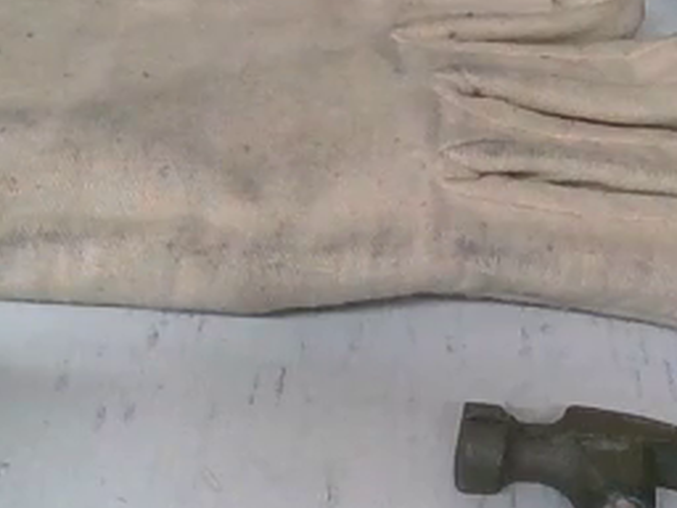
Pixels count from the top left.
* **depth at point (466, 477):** 190 mm
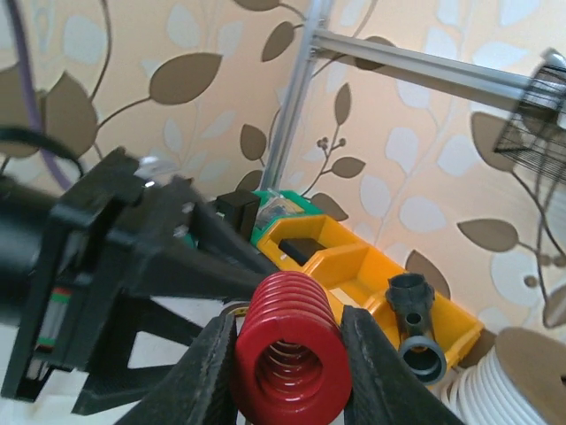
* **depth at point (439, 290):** 577 mm
